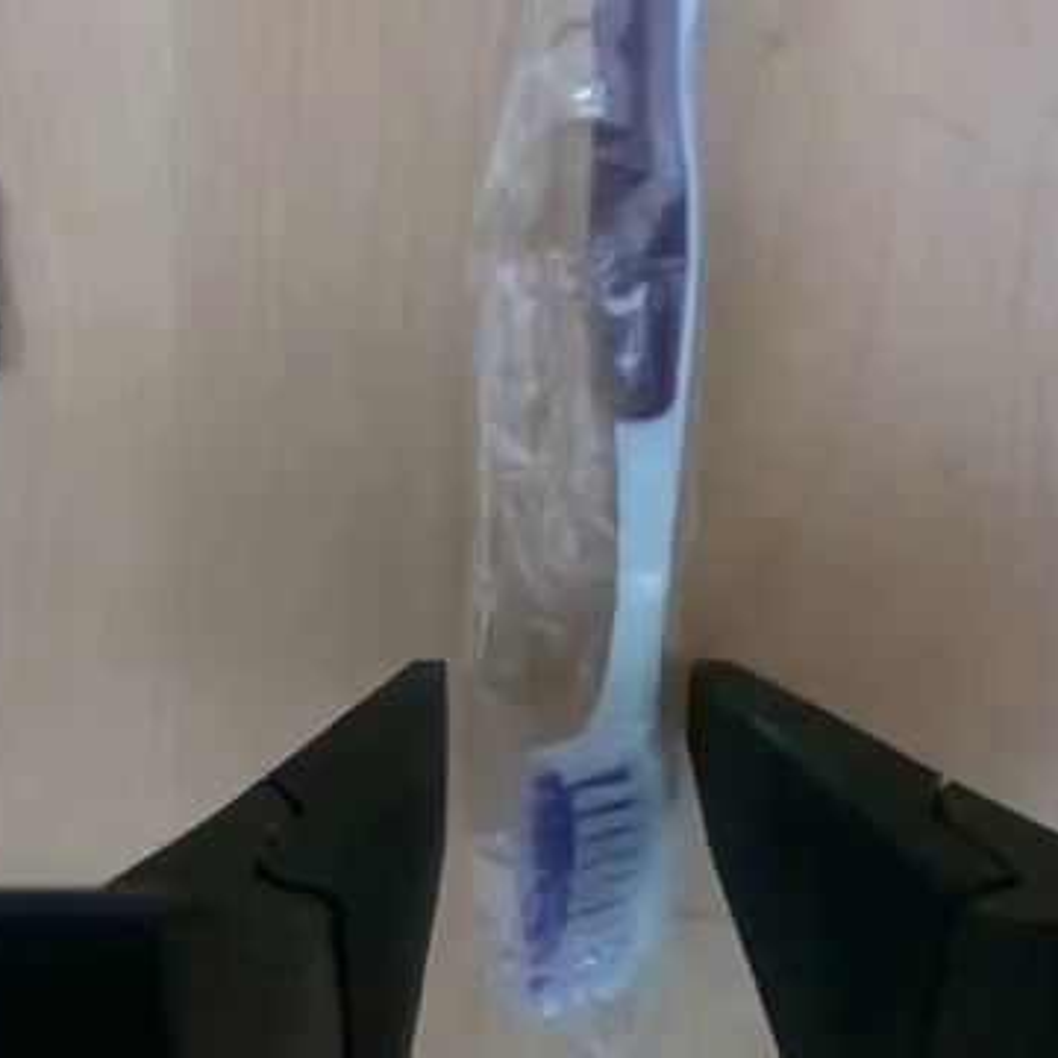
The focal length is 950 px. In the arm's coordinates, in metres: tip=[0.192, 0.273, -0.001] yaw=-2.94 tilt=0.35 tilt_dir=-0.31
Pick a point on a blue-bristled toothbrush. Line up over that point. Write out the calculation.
Blue-bristled toothbrush: at (595, 880)
Where the gripper would land: (569, 694)
Error right in the picture ≈ 0.006 m
Error up in the picture ≈ -0.017 m
Picture right, in the arm's axes = (cos(yaw), sin(yaw)) = (cos(-2.94), sin(-2.94)) = (-0.980, -0.200)
Picture up, in the arm's axes = (-sin(yaw), cos(yaw)) = (0.200, -0.980)
Move = error right * picture right + error up * picture up = 0.006 * (-0.980, -0.200) + (-0.017) * (0.200, -0.980) = (-0.009, 0.015) m
New position = tip + move = (0.192, 0.273) + (-0.009, 0.015) = (0.183, 0.288) m
Distance to move = sqrt((-0.009)^2 + 0.015^2) = 0.017 m
Lined up already (within 0.02 m)? 0.017 < 0.02, so yes
